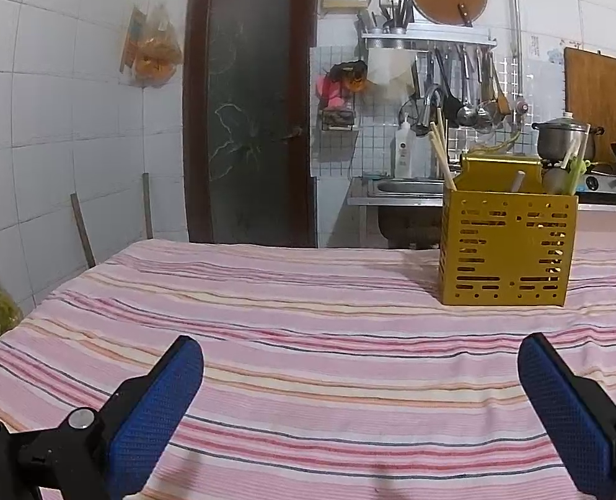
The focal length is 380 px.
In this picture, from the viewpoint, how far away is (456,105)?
138.7 cm

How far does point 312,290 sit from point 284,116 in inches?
54.75

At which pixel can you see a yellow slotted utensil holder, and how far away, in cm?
(507,250), 37.2 cm

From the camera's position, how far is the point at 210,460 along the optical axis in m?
0.203

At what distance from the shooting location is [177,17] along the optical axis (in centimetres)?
159.1

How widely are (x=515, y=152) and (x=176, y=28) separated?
5.725 feet

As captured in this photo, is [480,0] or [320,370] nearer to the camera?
[320,370]

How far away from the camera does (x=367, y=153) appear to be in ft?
5.375

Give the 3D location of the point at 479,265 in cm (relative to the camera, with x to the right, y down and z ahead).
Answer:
(18.4, 1.8, 38.5)

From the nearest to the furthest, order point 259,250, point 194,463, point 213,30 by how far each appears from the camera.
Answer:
1. point 194,463
2. point 259,250
3. point 213,30

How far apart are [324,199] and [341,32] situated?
77.0 centimetres

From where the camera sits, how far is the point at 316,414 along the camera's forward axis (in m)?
0.245

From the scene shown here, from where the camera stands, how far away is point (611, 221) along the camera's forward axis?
105.6cm

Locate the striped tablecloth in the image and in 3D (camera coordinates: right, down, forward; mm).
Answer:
(332,332), at (22, 78, 355)

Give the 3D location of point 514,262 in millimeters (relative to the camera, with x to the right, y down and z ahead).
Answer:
(223, 15, 374)

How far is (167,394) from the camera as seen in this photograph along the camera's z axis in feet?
0.298

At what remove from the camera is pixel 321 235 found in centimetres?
178.0

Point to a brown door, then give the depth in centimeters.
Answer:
(252, 98), 167.5 centimeters

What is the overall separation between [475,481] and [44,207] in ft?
4.809

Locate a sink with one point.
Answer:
(401, 188)

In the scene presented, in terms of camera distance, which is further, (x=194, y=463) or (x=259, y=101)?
(x=259, y=101)
